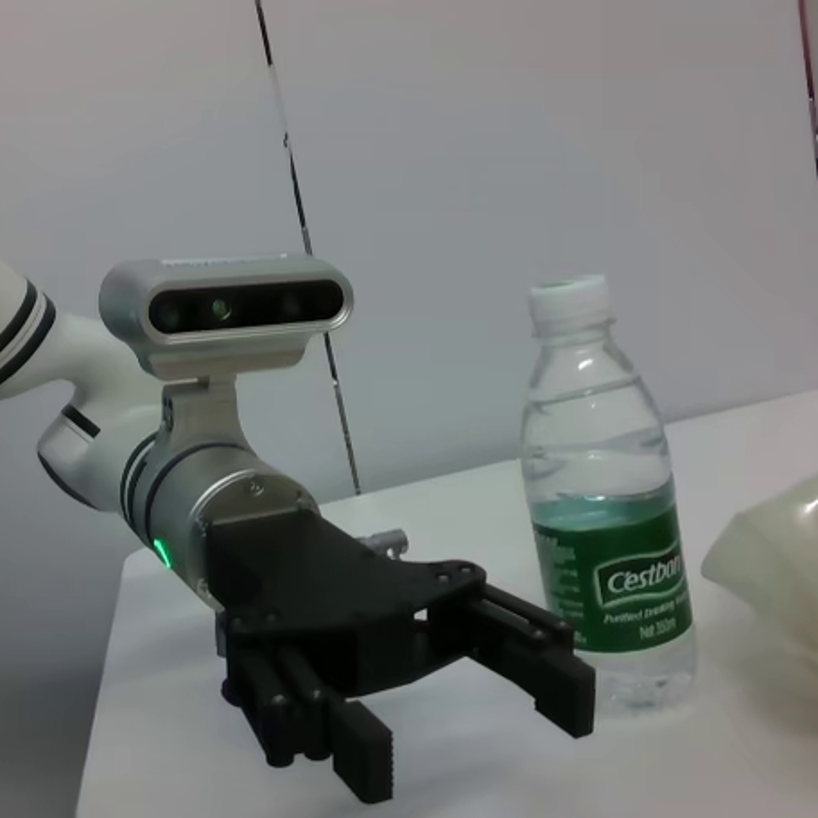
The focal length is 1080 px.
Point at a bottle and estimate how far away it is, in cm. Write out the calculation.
Pixel: (596, 456)
Opposite edges: (565, 282), (637, 710)
Apparent size = √((637 − 565)² + (710 − 282)²) = 434 px
Actual size ≈ 17.7 cm
Depth = focal length × actual size ÷ apparent size = 1080 × 17.7 ÷ 434 = 44.0 cm
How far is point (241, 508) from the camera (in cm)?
41.3
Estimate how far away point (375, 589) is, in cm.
34.5
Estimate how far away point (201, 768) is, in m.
0.477
